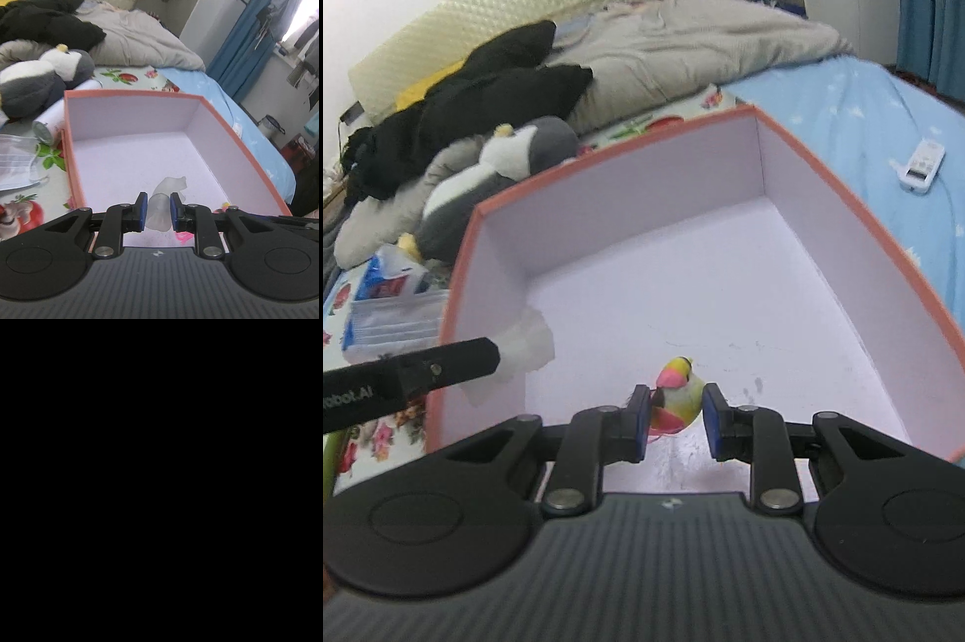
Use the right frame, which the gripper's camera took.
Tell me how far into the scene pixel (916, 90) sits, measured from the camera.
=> ~464 mm.
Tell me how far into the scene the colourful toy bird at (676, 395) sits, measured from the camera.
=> ~140 mm.
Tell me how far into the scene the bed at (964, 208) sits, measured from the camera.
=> ~291 mm.
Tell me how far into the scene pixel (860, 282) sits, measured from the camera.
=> ~234 mm.
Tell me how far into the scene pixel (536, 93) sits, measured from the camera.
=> ~510 mm.
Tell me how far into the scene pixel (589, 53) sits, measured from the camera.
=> ~701 mm.
